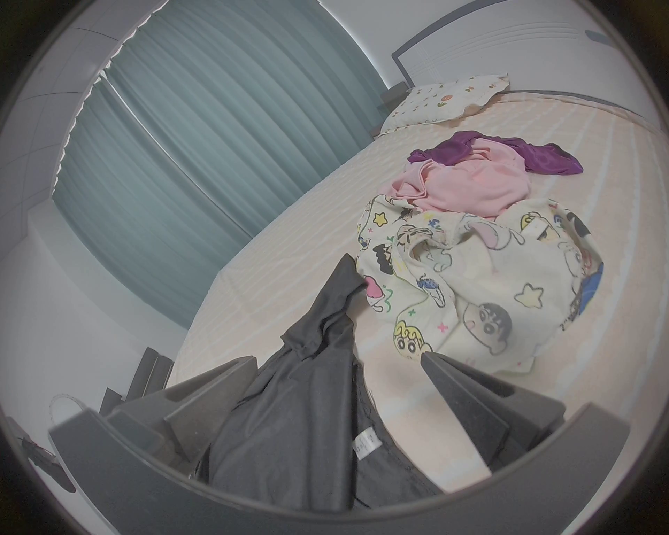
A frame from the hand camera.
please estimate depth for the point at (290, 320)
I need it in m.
0.326 metres
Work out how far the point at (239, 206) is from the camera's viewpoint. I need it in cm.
135.9 centimetres
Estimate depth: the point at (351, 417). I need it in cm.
14.9 centimetres
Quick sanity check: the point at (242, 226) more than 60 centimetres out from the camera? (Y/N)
Y
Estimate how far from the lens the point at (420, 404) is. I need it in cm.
12.9 centimetres
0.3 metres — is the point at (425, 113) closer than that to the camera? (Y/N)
N
